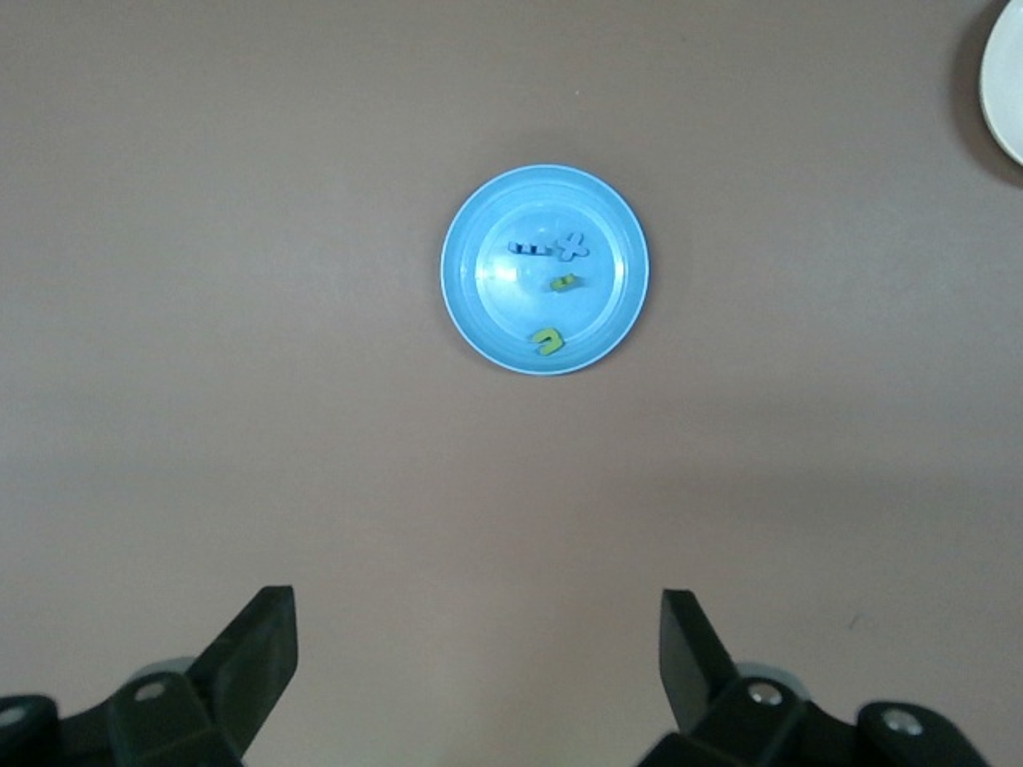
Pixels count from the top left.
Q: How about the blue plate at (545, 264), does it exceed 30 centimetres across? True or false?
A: false
